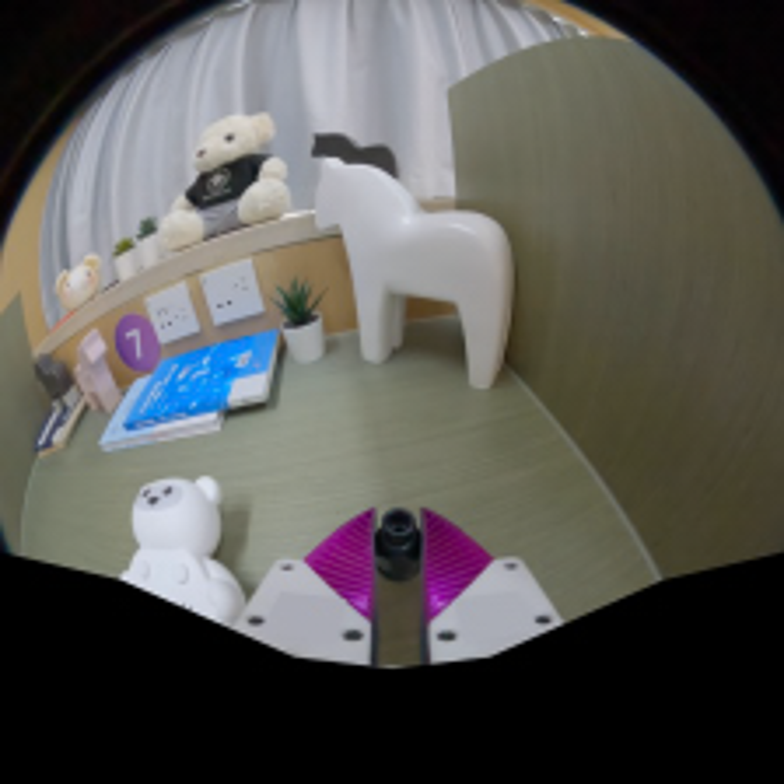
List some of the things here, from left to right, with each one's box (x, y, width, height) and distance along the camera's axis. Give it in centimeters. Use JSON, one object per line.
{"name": "white bear figurine", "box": [122, 476, 123, 150], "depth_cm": 15.3}
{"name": "blue book", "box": [126, 329, 154, 101], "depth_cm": 35.5}
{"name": "white wall socket", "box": [147, 280, 53, 63], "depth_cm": 37.9}
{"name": "small plush toy", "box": [161, 112, 129, 140], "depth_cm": 35.0}
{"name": "white wall socket", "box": [200, 259, 66, 67], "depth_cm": 38.5}
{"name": "potted plant", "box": [273, 276, 53, 88], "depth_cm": 39.6}
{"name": "white horse figurine", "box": [315, 158, 199, 230], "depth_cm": 28.2}

